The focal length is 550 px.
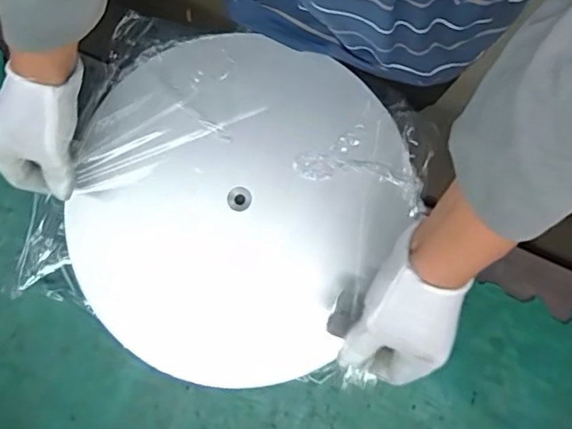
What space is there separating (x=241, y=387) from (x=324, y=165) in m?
0.22

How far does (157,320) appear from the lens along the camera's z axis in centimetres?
53.6

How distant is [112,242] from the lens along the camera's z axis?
527mm

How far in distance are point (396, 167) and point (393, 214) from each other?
0.150ft

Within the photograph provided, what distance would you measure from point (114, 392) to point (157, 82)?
0.29 metres

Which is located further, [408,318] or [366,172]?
[366,172]

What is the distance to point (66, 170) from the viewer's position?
487mm

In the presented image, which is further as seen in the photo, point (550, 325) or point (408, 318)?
point (550, 325)

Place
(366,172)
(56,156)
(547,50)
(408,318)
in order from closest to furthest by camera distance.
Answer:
1. (547,50)
2. (408,318)
3. (56,156)
4. (366,172)

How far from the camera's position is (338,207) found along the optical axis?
53.8 centimetres

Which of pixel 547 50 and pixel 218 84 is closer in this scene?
pixel 547 50

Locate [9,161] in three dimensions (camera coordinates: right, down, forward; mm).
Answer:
(-239, -49, 474)

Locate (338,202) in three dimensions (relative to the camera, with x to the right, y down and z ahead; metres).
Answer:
(0.050, -0.016, 0.539)

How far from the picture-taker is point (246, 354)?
0.53 metres

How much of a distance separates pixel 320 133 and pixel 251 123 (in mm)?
70

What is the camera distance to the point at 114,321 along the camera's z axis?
0.53 metres

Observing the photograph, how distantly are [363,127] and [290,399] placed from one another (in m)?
0.26

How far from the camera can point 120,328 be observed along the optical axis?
53.4cm

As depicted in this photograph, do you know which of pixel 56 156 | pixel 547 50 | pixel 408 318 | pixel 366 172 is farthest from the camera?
pixel 366 172

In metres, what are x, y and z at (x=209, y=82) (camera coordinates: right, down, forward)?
(-0.078, -0.137, 0.545)

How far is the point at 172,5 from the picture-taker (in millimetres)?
1265

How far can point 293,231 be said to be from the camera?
543mm

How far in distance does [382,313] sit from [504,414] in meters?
0.21
